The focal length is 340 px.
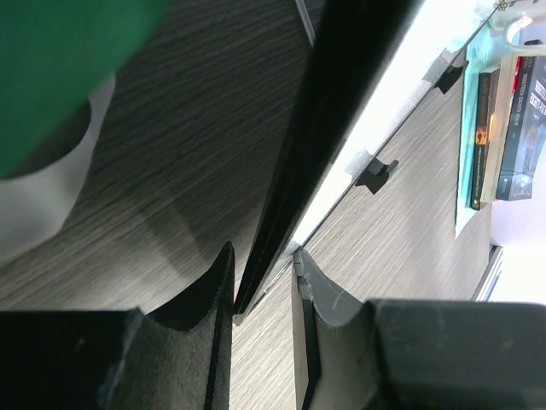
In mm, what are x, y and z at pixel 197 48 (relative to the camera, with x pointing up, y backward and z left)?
(71, -148, 34)

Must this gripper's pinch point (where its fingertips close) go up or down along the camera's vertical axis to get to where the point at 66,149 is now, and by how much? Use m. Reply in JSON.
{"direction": "up", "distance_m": 0.031}

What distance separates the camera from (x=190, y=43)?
5.73 inches

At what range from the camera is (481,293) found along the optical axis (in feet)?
2.19

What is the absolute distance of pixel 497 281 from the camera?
2.559 ft

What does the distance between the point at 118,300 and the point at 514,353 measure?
146mm

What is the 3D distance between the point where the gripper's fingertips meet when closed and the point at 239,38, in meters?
0.10

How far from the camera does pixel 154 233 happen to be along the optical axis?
150mm

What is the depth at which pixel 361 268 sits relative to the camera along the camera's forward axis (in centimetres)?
29.4

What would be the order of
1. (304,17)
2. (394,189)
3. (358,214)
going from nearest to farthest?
(304,17) → (358,214) → (394,189)

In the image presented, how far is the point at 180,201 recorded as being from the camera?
0.16m

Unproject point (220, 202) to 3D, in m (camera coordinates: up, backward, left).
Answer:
(0.002, -0.173, 0.027)

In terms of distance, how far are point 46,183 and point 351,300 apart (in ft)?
0.25

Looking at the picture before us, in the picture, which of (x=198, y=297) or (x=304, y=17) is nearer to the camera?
(x=198, y=297)

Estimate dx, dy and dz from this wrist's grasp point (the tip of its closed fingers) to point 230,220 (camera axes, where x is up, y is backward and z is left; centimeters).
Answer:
(1.1, -3.1, 2.0)

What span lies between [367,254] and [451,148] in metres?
0.20

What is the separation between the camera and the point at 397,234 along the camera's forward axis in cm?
33.4

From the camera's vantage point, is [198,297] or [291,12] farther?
[291,12]

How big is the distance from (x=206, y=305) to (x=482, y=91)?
0.48 metres

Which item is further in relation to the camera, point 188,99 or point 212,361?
point 188,99

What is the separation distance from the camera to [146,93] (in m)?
0.14

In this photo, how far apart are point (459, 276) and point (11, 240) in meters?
0.59

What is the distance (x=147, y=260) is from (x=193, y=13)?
110mm

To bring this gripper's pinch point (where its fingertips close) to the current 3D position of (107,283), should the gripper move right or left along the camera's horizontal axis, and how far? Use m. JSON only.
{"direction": "left", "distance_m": 0.066}

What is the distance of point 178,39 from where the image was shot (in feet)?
0.46

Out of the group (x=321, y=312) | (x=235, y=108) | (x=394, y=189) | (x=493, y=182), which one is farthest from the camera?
(x=493, y=182)

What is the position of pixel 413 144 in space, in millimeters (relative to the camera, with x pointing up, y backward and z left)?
(60, -322, -135)
